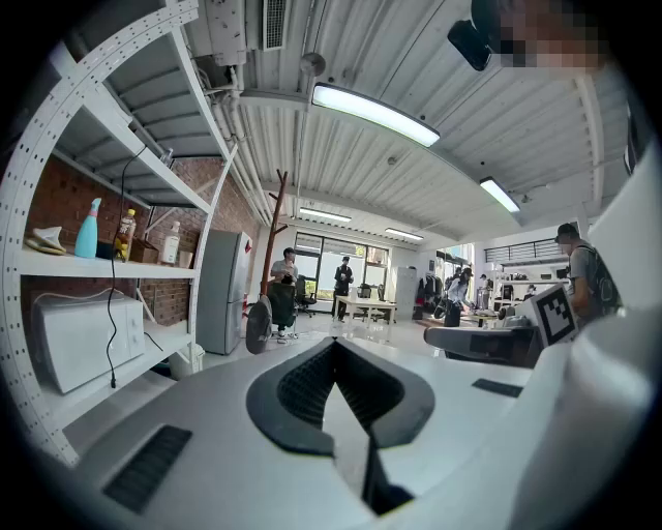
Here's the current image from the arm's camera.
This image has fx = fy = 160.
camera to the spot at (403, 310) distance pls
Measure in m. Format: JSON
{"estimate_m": 4.72}

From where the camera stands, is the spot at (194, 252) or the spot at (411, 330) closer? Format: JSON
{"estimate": "spot at (194, 252)"}

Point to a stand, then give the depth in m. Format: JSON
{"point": [275, 232], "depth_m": 0.83}

